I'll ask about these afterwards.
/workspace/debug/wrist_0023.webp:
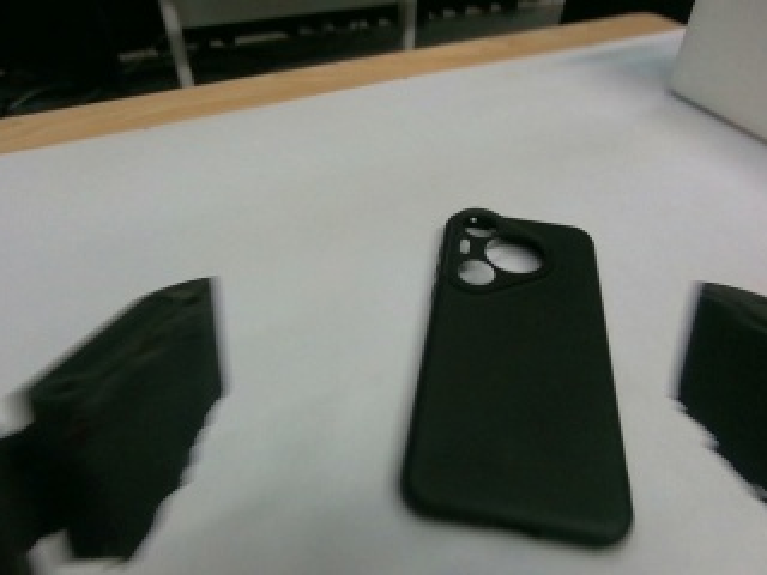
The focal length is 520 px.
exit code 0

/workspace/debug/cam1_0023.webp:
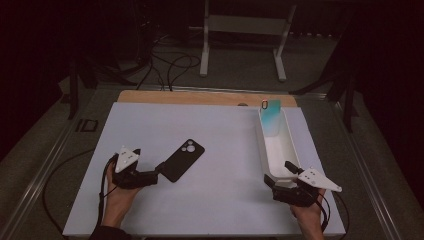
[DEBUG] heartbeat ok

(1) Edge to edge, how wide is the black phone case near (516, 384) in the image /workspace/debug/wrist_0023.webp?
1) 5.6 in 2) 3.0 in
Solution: 2) 3.0 in
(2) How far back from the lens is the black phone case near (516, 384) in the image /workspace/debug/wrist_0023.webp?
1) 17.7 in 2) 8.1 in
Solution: 2) 8.1 in
